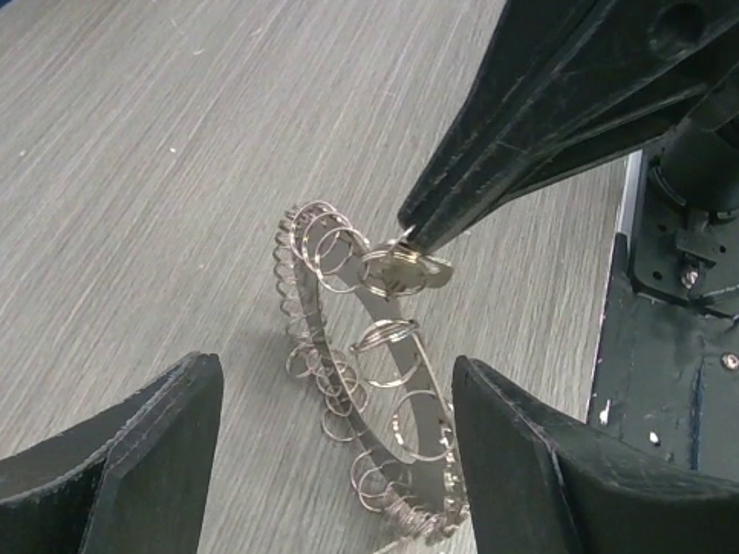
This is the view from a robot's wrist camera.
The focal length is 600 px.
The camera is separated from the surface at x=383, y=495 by 289 mm.
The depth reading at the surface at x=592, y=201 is 413 mm.
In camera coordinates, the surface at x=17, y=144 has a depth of 369 mm.
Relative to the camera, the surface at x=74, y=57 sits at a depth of 414 mm.
